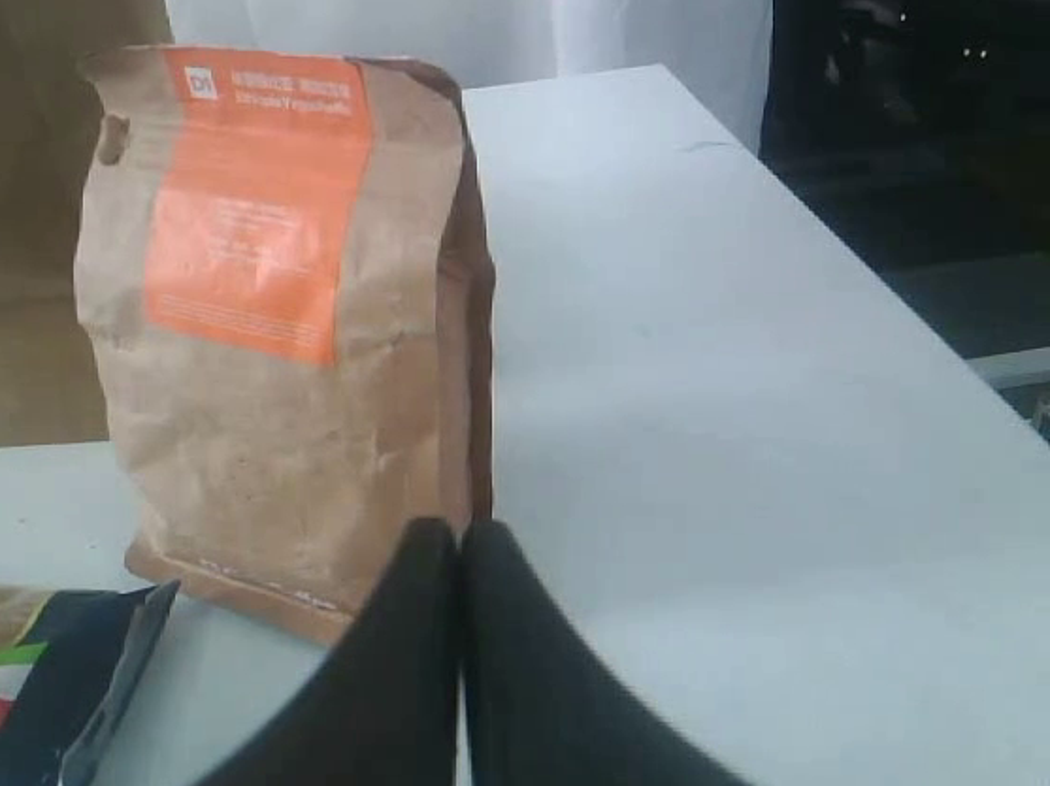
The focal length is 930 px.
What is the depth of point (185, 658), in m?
0.33
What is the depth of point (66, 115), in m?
0.34
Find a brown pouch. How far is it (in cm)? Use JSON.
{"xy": [285, 268], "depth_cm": 26.5}
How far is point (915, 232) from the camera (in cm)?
163.4
